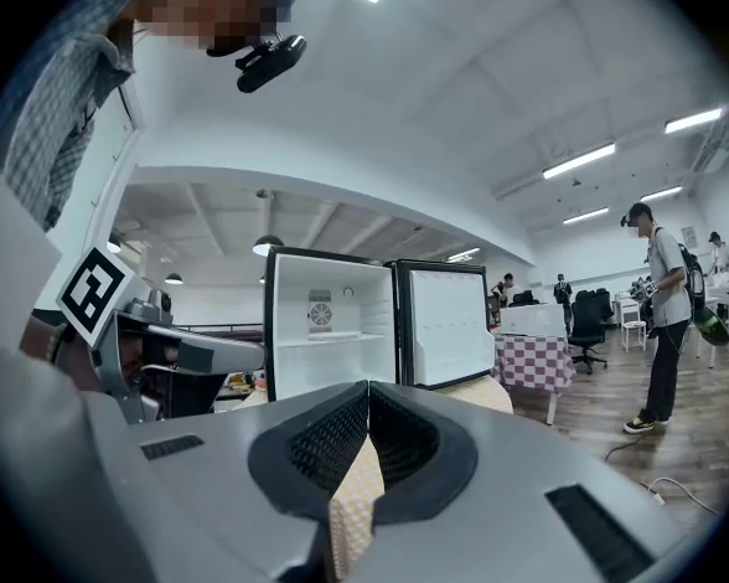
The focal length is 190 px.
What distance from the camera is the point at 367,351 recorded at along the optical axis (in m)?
0.74

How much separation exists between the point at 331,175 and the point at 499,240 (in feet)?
10.78

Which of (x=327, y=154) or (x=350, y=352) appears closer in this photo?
(x=350, y=352)

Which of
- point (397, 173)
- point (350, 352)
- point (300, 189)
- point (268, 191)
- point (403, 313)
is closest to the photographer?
point (403, 313)

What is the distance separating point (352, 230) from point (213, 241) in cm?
329.1

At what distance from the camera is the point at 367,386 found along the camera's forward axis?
101 mm

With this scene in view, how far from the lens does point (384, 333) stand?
0.65m

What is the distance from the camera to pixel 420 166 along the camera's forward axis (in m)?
2.14

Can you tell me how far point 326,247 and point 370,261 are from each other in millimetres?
4590

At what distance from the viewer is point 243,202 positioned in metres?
2.86

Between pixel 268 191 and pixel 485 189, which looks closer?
pixel 268 191

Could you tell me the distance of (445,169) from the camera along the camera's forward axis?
2439 millimetres

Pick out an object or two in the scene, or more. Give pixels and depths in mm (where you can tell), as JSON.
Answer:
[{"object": "checked table", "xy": [532, 356], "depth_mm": 1132}, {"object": "person", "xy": [663, 314]}, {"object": "fridge", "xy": [327, 335]}]

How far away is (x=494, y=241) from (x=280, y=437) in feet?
12.70

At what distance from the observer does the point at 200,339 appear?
11.2cm

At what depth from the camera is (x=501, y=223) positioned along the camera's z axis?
129.07 inches

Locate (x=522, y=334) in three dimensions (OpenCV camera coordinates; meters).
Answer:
(1.347, 0.363, 1.283)

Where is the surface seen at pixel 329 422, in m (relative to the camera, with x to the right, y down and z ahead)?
(-0.015, 0.054, 0.067)
